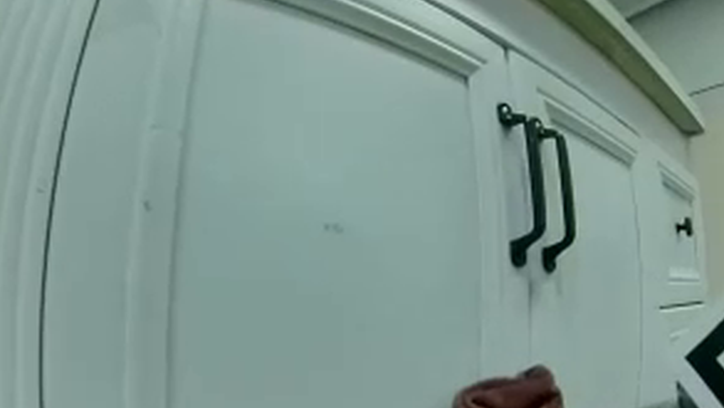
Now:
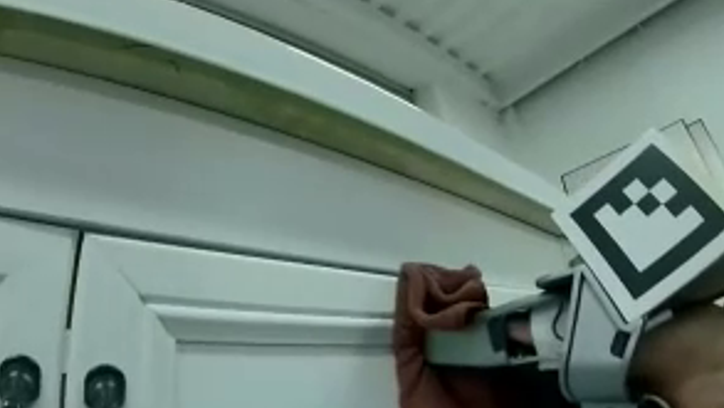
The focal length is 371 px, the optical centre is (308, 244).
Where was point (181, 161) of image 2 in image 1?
[534, 22]
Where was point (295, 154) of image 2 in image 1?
[571, 31]
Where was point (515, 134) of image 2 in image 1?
hidden
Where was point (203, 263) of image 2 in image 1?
[555, 79]
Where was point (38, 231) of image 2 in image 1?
[495, 41]
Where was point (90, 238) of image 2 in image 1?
[515, 52]
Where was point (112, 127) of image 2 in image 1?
out of view
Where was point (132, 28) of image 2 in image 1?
out of view
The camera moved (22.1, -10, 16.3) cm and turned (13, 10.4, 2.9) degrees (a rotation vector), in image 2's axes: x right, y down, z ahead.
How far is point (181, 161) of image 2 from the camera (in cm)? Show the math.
Same point in image 1: (534, 22)
Lens distortion: too large to triangulate
Depth ≈ 20.7 cm
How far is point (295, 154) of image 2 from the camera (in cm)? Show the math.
Same point in image 1: (571, 31)
Lens distortion: too large to triangulate
Depth ≈ 25.7 cm
